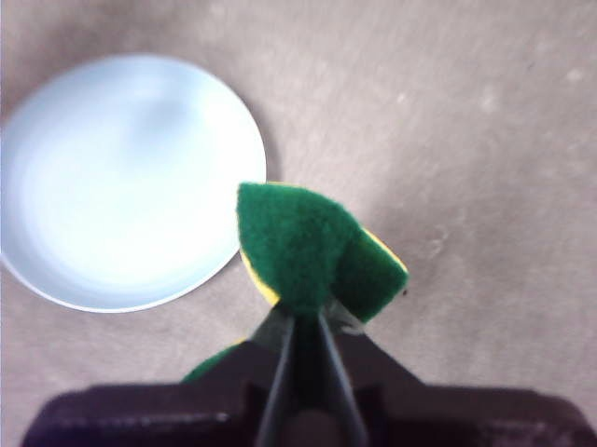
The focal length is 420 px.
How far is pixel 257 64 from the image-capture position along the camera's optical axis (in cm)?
36.5

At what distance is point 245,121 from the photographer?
12.82 inches

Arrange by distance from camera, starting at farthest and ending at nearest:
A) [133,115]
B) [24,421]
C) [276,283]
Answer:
[133,115] → [24,421] → [276,283]

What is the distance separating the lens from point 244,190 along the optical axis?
5.27 inches

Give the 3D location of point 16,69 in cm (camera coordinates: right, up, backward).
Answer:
(-24.3, 12.9, -35.3)

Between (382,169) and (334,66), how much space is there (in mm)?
104

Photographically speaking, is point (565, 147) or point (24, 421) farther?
point (565, 147)

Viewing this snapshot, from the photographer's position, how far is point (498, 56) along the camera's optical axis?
0.376 m

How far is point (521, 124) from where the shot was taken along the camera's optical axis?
0.357 meters

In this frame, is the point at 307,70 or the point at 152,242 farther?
the point at 307,70

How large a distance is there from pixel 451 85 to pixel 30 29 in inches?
14.56

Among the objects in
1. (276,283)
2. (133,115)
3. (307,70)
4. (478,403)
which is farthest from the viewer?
(307,70)

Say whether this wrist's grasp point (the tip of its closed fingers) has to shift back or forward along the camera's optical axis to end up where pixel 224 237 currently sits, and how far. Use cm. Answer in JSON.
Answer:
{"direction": "forward", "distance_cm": 17.6}

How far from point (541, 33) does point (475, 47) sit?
6.7cm

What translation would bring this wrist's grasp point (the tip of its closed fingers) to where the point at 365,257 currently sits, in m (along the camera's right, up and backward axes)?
(0.019, 0.014, -0.002)

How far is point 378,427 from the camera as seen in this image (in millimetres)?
60

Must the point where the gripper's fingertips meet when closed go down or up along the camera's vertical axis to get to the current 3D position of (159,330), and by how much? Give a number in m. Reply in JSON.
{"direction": "down", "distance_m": 0.051}

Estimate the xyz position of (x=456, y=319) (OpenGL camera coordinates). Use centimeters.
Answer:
(11.0, -7.2, -30.9)

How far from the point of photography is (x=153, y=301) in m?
0.284

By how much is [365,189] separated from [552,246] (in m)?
0.151

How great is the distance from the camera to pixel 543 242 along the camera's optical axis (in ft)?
1.077

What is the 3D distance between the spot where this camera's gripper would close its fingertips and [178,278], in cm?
18.8

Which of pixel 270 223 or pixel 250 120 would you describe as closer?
pixel 270 223

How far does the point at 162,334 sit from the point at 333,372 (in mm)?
241

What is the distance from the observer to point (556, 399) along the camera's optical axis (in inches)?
2.29

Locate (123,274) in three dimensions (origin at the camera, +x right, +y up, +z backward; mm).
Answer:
(-131, -37, -304)
